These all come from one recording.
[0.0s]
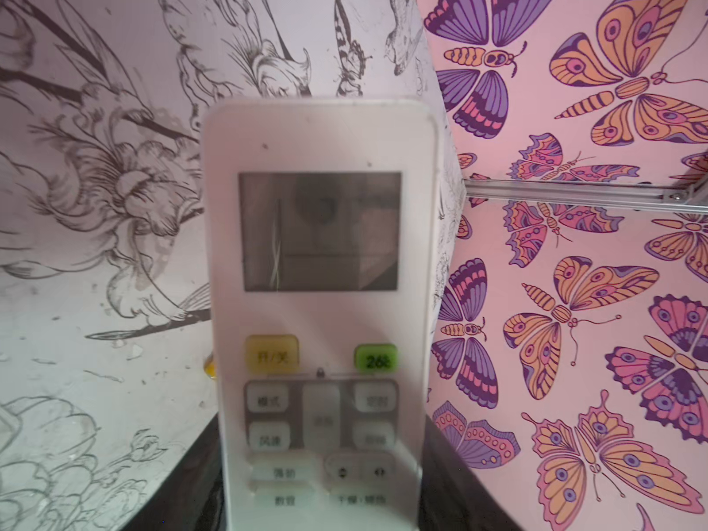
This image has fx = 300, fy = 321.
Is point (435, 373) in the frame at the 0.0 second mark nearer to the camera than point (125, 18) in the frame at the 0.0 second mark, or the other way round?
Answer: point (125, 18) in the frame at the 0.0 second mark
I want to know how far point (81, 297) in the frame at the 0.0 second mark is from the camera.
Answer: about 0.116 metres
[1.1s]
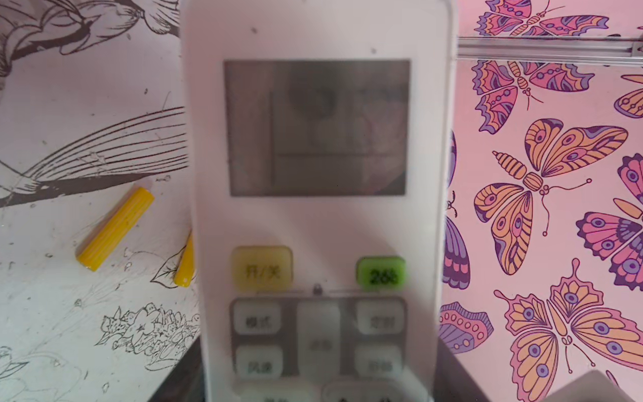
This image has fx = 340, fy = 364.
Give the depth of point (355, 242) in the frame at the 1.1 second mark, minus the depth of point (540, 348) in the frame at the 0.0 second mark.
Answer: -0.643 metres
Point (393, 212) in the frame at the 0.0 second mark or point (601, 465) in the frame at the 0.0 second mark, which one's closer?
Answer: point (393, 212) in the frame at the 0.0 second mark
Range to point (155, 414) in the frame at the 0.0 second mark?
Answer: about 0.155 metres
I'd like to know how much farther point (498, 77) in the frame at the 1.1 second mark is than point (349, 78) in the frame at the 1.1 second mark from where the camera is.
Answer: about 0.671 metres
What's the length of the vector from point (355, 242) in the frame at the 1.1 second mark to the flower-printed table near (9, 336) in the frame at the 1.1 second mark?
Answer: about 0.169 metres
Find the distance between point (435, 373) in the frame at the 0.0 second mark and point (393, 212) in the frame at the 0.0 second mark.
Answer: about 0.798 metres
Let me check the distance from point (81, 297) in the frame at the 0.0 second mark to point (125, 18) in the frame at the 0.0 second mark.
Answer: about 0.111 metres
